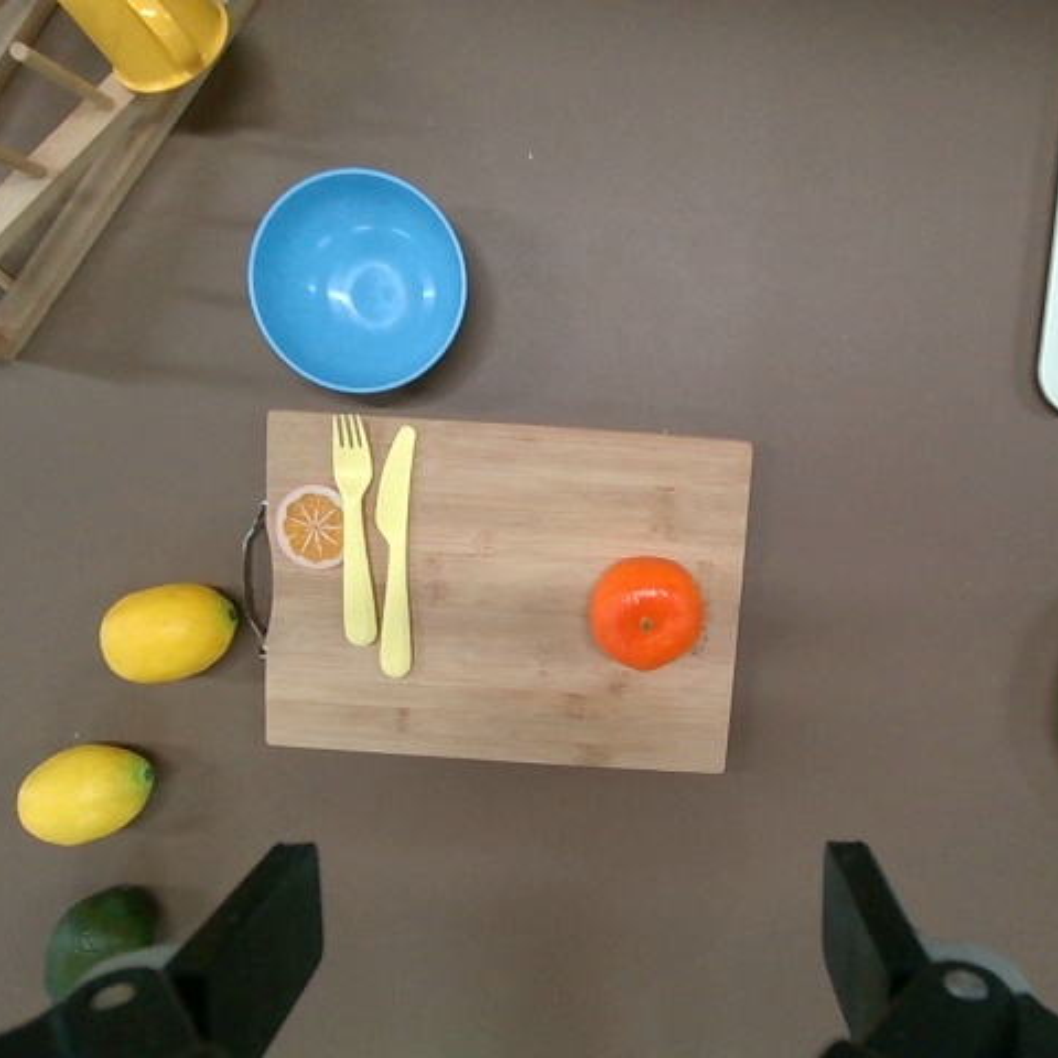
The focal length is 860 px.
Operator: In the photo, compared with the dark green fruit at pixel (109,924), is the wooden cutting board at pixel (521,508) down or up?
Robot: Up.
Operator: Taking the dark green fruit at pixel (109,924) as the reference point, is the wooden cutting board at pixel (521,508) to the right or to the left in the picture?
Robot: Right.
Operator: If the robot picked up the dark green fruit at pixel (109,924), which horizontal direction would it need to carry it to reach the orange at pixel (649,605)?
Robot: Right.
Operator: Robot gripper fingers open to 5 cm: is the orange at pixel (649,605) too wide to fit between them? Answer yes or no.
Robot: Yes.
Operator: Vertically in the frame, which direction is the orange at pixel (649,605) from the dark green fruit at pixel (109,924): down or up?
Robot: Up.
